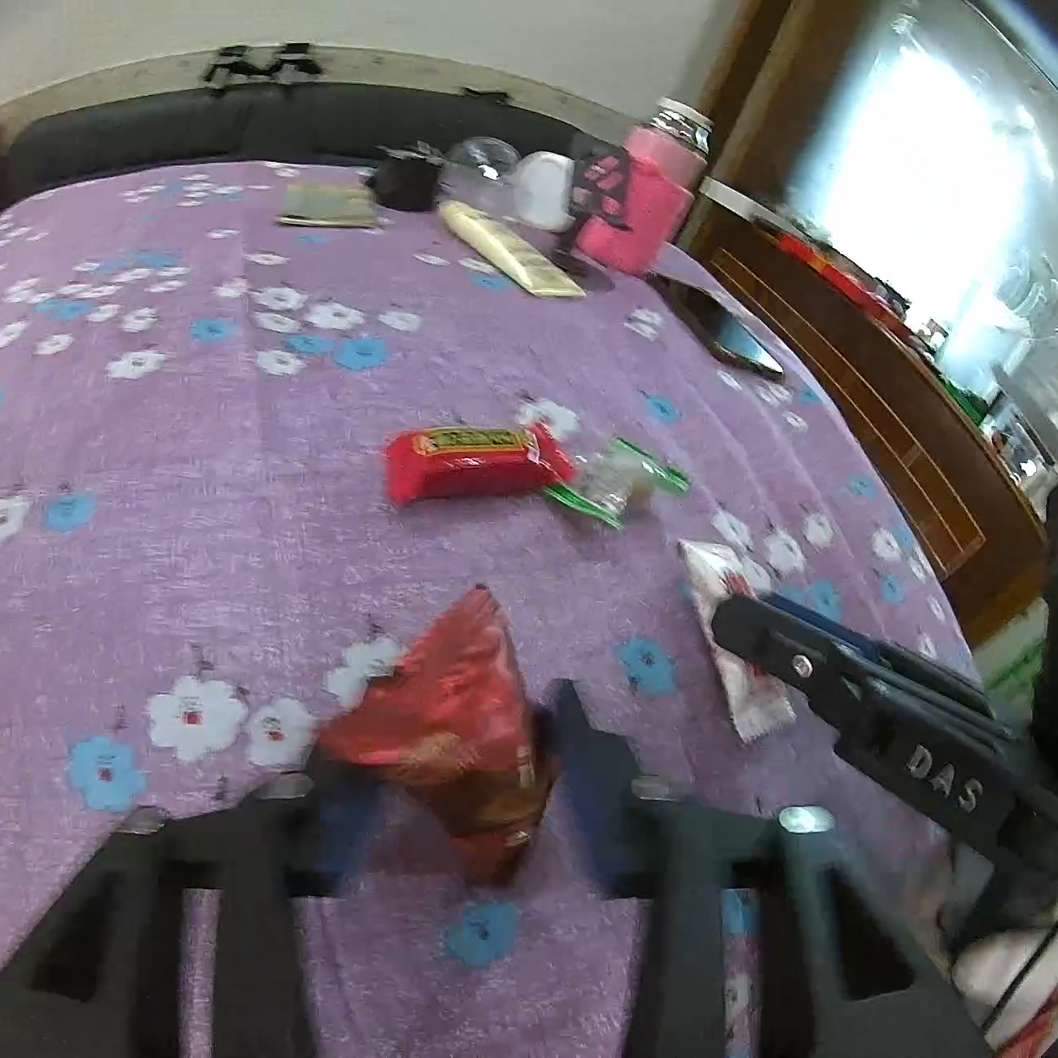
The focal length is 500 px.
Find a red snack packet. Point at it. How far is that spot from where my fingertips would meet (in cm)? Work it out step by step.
Where the fingertips would meet: at (467, 691), depth ≈ 13.1 cm
Red snack packet: at (442, 461), depth ≈ 16.7 cm
Forward = object depth − fingertip depth = 16.7 − 13.1 = 3.6 cm
Right of the fingertips ≈ -0.8 cm
Down from the fingertips ≈ -6.9 cm
Distance = √(forward² + right² + down²) = √(3.6² + (-0.8)² + (-6.9)²) = 7.8 cm
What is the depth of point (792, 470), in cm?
25.7
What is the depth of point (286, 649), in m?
0.129
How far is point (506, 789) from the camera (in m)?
0.090
